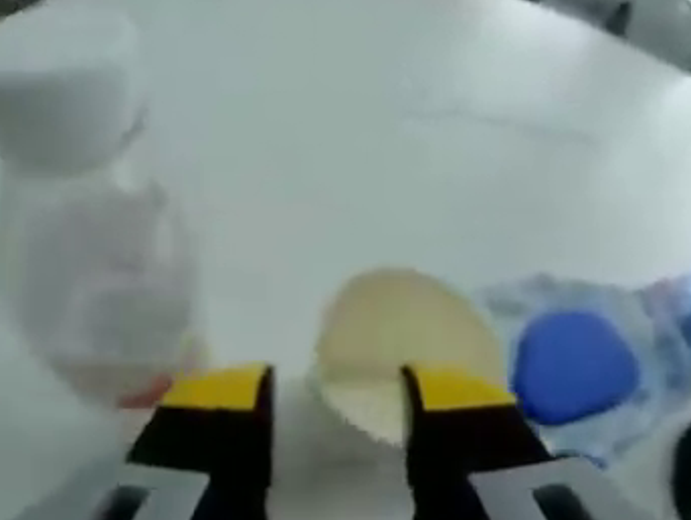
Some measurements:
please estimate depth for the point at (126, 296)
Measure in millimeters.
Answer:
Close to 88 millimeters.
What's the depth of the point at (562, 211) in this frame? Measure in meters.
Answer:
It's about 0.352 meters away.
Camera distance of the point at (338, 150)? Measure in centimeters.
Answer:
32.8 centimeters, roughly.
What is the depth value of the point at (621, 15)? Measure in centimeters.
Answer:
163.7 centimeters, roughly.
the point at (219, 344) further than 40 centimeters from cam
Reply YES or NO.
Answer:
NO
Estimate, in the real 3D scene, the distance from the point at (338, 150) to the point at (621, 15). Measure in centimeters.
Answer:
About 227.4 centimeters, straight-line.
